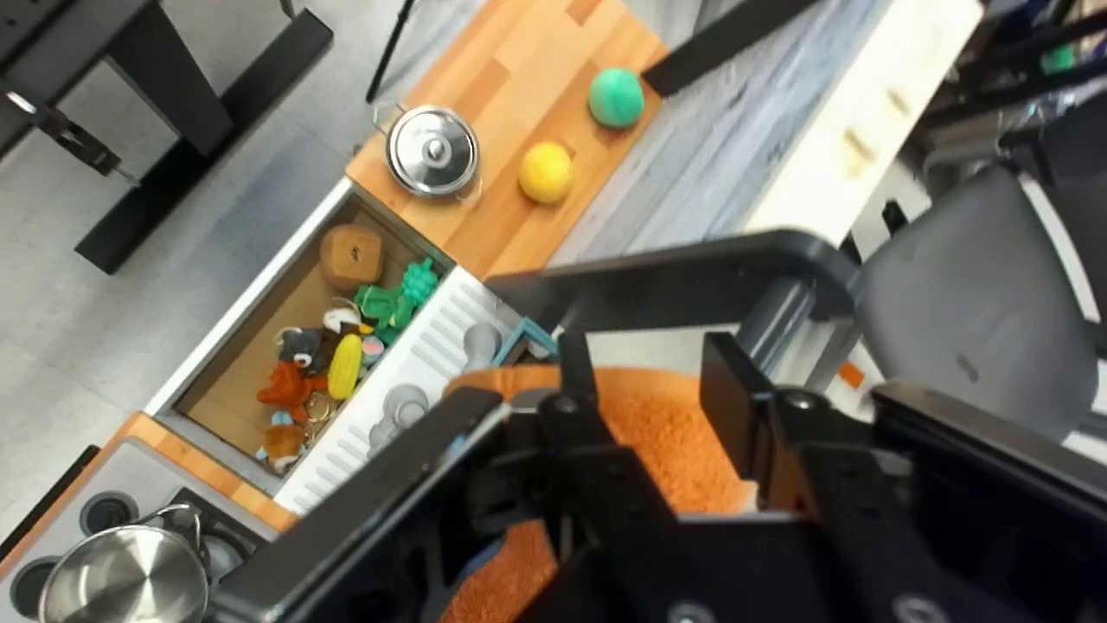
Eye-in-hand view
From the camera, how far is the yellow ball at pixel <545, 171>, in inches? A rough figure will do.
28in
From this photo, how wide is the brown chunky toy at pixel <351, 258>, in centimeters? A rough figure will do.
7cm
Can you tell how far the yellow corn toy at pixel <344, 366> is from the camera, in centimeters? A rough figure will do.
74cm
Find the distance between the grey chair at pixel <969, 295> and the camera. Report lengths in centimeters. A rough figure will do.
112cm
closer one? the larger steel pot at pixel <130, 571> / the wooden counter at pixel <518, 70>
the larger steel pot
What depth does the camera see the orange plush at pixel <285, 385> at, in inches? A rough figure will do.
28in
